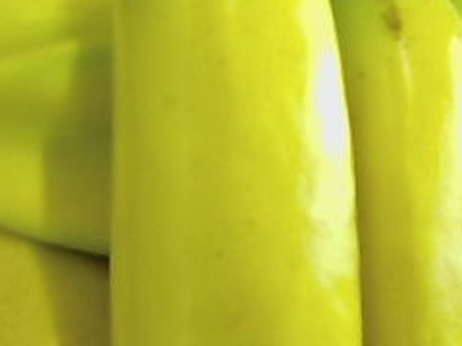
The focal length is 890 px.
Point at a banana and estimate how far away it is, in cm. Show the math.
Pixel: (235, 329)
Edge pixels: (114, 178), (350, 184)
Apparent size = sqrt((350 - 114)^2 + (184 - 178)^2) = 236 px
Physical size ≈ 3.9 cm
Depth = focal length * physical size / apparent size = 890 * 3.9 / 236 = 14.7 cm
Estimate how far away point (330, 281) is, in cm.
13.7
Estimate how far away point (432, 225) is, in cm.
14.8
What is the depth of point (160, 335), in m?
0.139
